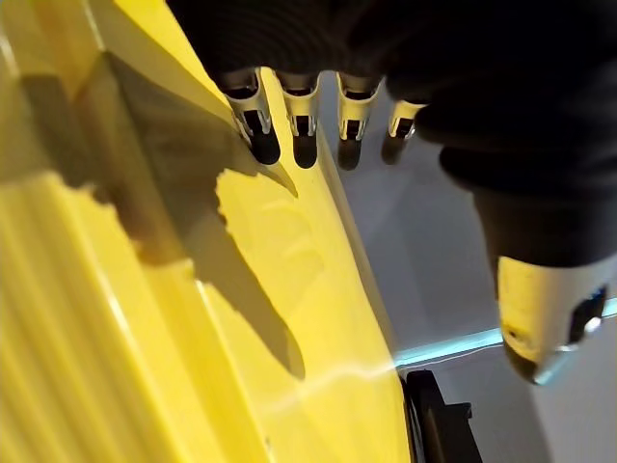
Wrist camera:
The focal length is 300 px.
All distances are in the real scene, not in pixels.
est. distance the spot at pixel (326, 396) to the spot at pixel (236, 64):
5.8 inches.
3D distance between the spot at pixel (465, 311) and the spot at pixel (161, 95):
28.3 inches.
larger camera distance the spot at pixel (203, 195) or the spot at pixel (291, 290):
The spot at pixel (291, 290).
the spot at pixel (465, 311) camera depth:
26.5 inches.
